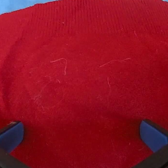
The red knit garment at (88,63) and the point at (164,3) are 0.140 m apart.
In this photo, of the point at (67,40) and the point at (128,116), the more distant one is the point at (67,40).
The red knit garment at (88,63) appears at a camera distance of 0.152 m.
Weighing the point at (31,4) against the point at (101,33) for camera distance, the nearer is the point at (101,33).
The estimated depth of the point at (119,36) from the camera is 0.170 m.
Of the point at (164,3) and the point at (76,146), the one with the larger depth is the point at (164,3).
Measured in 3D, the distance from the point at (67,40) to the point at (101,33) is 0.034 m.
